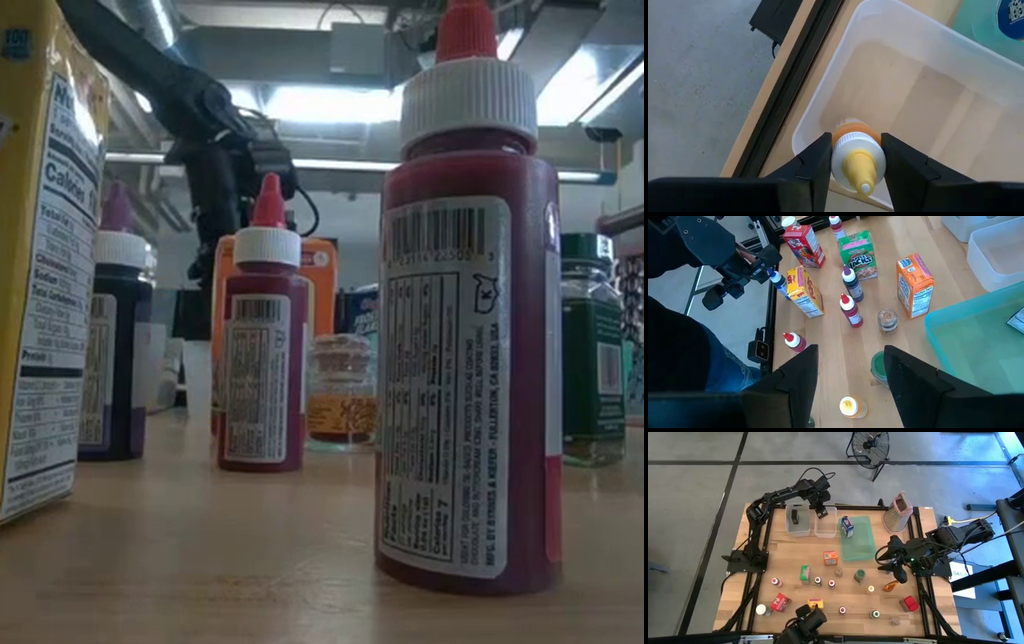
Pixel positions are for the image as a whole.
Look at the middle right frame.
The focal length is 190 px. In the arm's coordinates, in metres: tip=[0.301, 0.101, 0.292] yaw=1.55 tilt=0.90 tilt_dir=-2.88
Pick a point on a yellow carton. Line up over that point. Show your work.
Yellow carton: at (805, 291)
Going straight down, the gripper lands at: (892, 403)
Error right in the image ≈ -0.145 m
Error up in the image ≈ 0.215 m
Image right, in the arm's axes = (cos(yaw), sin(yaw)) = (cos(1.55), sin(1.55)) = (0.021, 1.000)
Image up, in the arm's axes = (-sin(yaw), cos(yaw)) = (-1.000, 0.021)
Move = error right * image right + error up * image up = -0.145 * (0.021, 1.000) + 0.215 * (-1.000, 0.021) = (-0.218, -0.140) m
Goal = tip + move = (0.301, 0.101) + (-0.218, -0.140) = (0.083, -0.039) m
Length of the move = sqrt((-0.218)^2 + (-0.140)^2) = 0.259 m
Lined up already (within 0.02 m)? 0.259 >= 0.02, so no
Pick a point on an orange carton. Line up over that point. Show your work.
Orange carton: at (914, 285)
Going straight down, the gripper lands at: (892, 403)
Error right in the image ≈ 0.068 m
Error up in the image ≈ 0.172 m
Image right, in the arm's axes = (cos(yaw), sin(yaw)) = (cos(1.55), sin(1.55)) = (0.021, 1.000)
Image up, in the arm's axes = (-sin(yaw), cos(yaw)) = (-1.000, 0.021)
Move = error right * image right + error up * image up = 0.068 * (0.021, 1.000) + 0.172 * (-1.000, 0.021) = (-0.171, 0.072) m
Goal = tip + move = (0.301, 0.101) + (-0.171, 0.072) = (0.130, 0.173) m
Length of the move = sqrt((-0.171)^2 + 0.072^2) = 0.186 m
Lined up already (within 0.02 m)? 0.186 >= 0.02, so no
